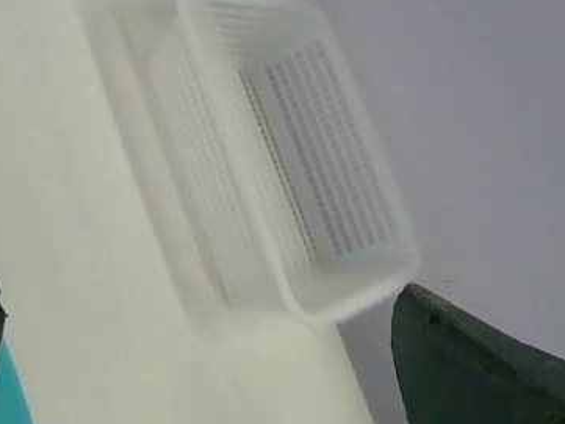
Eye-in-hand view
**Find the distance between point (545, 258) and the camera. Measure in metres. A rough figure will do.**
0.75 metres.

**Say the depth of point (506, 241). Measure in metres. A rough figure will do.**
0.77 metres.

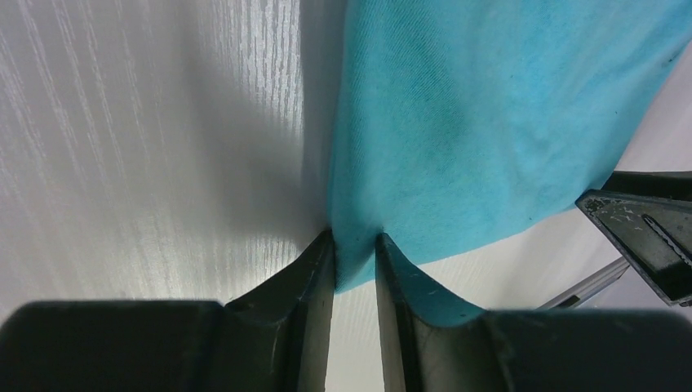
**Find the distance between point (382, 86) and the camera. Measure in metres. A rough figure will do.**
0.11 metres.

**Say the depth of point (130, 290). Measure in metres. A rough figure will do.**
0.11 metres.

